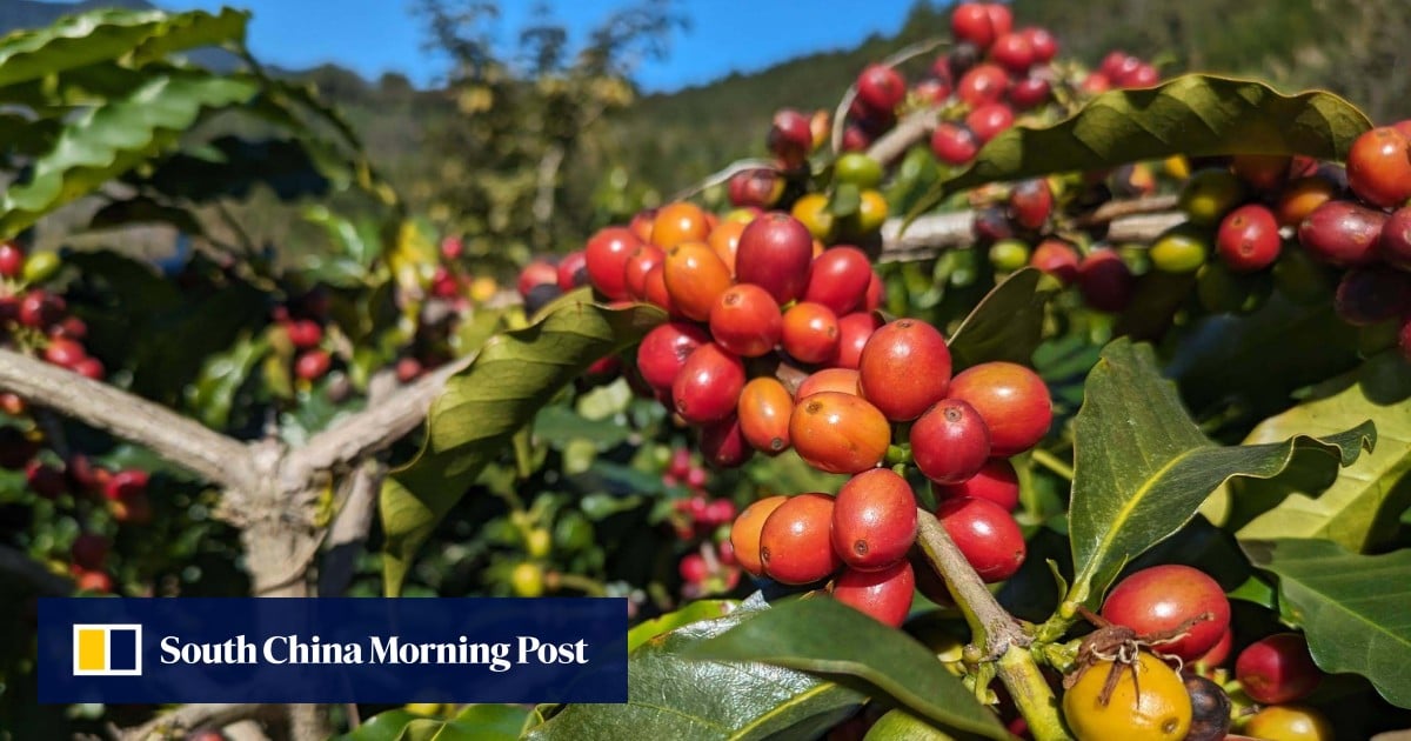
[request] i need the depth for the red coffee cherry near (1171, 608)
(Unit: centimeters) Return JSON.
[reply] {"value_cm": 14.2}
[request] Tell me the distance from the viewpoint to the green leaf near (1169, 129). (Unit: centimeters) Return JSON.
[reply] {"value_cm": 18.8}
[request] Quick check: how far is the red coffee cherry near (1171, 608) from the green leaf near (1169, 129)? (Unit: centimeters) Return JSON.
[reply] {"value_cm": 8.5}
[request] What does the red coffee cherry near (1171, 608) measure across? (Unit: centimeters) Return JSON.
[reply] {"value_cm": 1.1}
